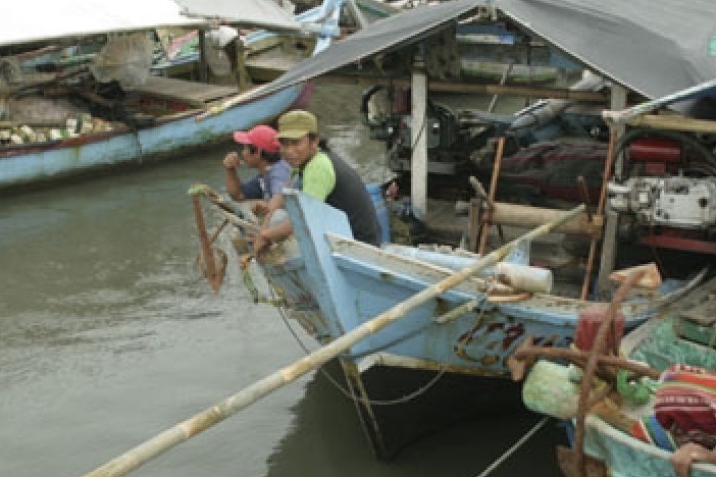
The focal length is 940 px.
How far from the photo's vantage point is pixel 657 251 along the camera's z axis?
6.47 m

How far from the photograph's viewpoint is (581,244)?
267 inches

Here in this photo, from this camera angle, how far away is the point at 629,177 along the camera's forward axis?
5.96m

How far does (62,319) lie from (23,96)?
5632 mm

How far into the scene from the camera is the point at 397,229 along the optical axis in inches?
276

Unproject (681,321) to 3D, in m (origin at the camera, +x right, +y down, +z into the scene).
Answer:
(1.86, 0.48, 5.42)

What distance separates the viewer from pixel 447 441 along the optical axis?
6325 mm

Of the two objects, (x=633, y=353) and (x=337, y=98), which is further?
(x=337, y=98)

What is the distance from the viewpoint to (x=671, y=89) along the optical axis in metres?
5.70

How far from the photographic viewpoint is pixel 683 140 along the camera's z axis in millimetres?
5761

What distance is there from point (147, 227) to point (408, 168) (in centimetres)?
464

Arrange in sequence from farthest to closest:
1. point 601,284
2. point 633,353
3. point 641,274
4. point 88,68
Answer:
point 88,68
point 601,284
point 633,353
point 641,274

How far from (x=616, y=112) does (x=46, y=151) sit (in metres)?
8.60

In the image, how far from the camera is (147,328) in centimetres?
843

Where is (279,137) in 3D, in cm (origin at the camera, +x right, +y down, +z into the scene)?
(-46, -60, 550)

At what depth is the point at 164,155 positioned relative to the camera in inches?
520

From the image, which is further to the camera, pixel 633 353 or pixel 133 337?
pixel 133 337

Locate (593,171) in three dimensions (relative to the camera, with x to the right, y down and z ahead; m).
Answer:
(1.76, -0.50, 7.05)

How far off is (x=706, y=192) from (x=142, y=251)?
665cm

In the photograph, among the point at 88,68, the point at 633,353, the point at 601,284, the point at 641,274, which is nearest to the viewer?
the point at 641,274

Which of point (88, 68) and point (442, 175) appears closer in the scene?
point (442, 175)

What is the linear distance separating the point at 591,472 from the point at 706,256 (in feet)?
9.54

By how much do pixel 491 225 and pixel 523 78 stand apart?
7.70m
